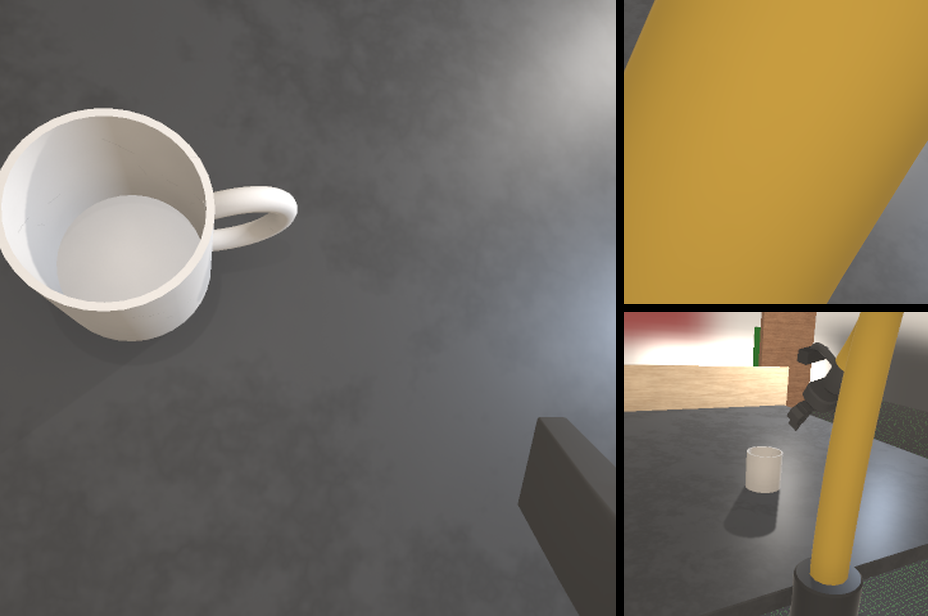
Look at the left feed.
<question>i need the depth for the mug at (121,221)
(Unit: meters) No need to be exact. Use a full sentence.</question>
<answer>The distance between the lens and the mug at (121,221) is 0.26m.</answer>
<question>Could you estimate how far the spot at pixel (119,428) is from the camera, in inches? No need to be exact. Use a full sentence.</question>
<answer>From the lens, the spot at pixel (119,428) is about 10in away.</answer>
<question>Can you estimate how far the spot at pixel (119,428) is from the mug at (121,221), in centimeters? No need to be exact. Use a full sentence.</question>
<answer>The segment joining the mug at (121,221) and the spot at pixel (119,428) has a length of 10cm.</answer>
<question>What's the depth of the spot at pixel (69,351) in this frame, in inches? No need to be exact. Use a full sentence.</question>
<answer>From where the picture was taken, the spot at pixel (69,351) is about 10in away.</answer>
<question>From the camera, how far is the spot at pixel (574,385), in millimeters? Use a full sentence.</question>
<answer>The distance between the lens and the spot at pixel (574,385) is 291mm.</answer>
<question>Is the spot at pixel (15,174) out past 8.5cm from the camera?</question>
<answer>yes</answer>
